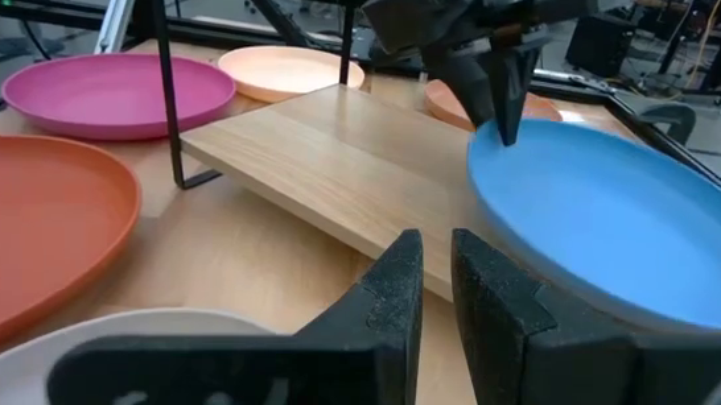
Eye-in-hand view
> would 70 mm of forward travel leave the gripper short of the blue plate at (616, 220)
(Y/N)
Y
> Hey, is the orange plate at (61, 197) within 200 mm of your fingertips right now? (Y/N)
N
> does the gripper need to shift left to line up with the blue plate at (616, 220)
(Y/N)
N
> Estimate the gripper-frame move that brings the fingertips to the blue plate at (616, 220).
right by 136 mm, then down by 78 mm, then forward by 163 mm
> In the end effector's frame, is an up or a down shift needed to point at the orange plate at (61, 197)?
down
